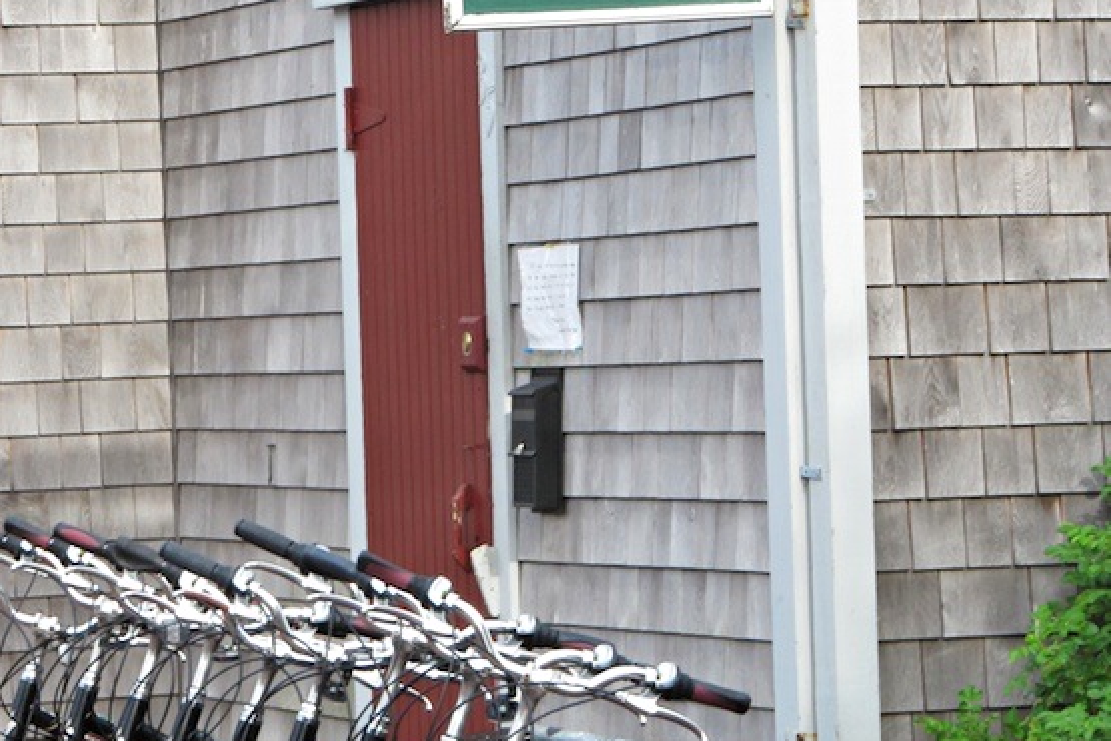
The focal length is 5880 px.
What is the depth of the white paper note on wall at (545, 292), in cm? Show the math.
Opposite edges: (547, 244), (552, 356)
True span ≈ 29.8 cm
Span in pixels = sqrt((552 - 547)^2 + (356 - 244)^2) = 112 px
Depth = focal length * true span / span in pixels = 5880 * 29.8 / 112 = 1564.5 cm
